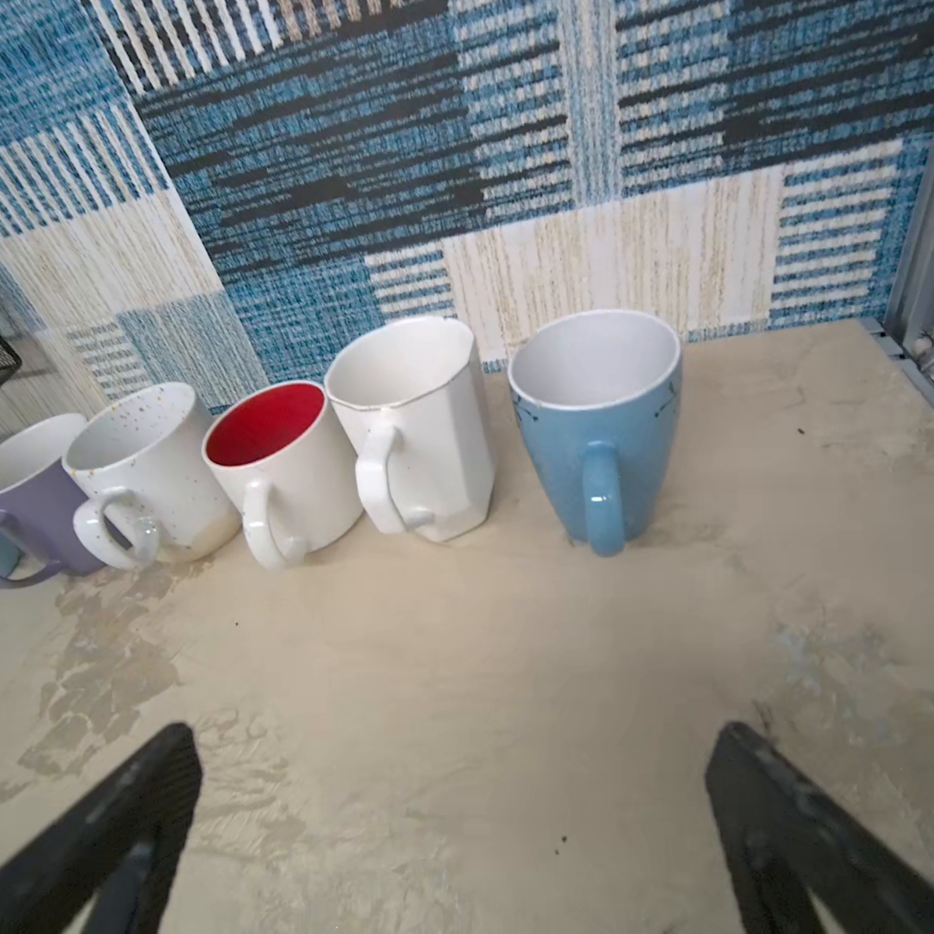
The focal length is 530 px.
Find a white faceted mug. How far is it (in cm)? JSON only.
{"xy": [419, 437], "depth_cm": 26.2}
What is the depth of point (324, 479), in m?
0.324
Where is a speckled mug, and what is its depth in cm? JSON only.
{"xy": [157, 477], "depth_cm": 32.5}
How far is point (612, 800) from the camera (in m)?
0.212
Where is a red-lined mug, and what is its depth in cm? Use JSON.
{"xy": [283, 477], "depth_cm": 30.7}
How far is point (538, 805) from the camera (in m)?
0.217
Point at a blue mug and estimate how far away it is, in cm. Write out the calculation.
Location: (598, 437)
Edges: (526, 446), (678, 419)
Apparent size = sqrt((678 - 526)^2 + (446 - 419)^2) = 154 px
True size ≈ 7.0 cm
Distance = focal length * true size / apparent size = 530 * 7.0 / 154 = 24.1 cm
